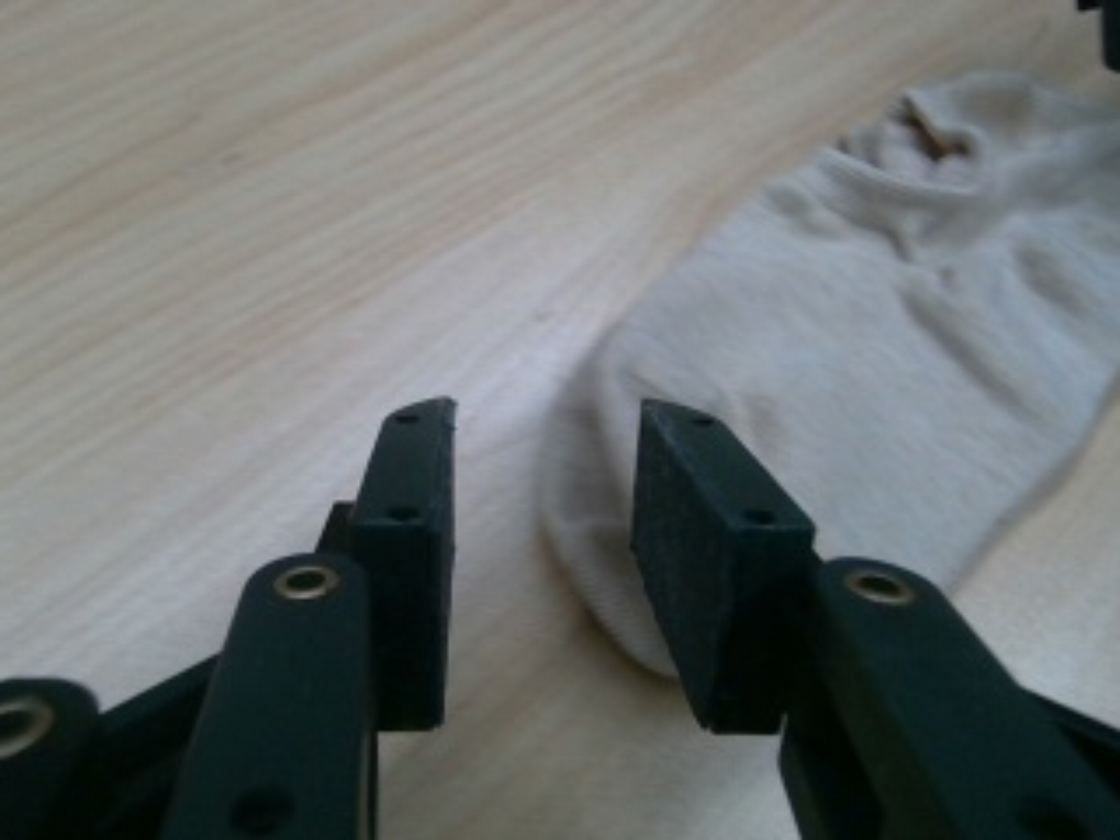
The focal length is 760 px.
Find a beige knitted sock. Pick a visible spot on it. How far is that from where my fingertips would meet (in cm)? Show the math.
Where the fingertips would meet: at (541, 463), depth ≈ 11.2 cm
Beige knitted sock: at (901, 323), depth ≈ 16.9 cm
Forward = object depth − fingertip depth = 16.9 − 11.2 = 5.7 cm
Right of the fingertips ≈ 8.6 cm
Down from the fingertips ≈ -2.8 cm
Distance = √(forward² + right² + down²) = √(5.7² + 8.6² + (-2.8)²) = 10.7 cm
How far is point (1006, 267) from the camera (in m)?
0.178
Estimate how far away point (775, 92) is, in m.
0.221
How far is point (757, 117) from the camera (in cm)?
21.5
